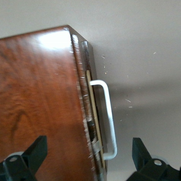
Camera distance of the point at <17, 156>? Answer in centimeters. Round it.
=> around 12 cm
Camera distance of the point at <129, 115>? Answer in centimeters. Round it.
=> around 43 cm
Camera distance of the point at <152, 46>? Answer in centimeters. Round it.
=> around 39 cm
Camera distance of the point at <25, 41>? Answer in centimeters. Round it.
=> around 21 cm
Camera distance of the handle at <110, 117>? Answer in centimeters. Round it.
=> around 28 cm
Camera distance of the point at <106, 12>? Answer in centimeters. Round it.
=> around 38 cm
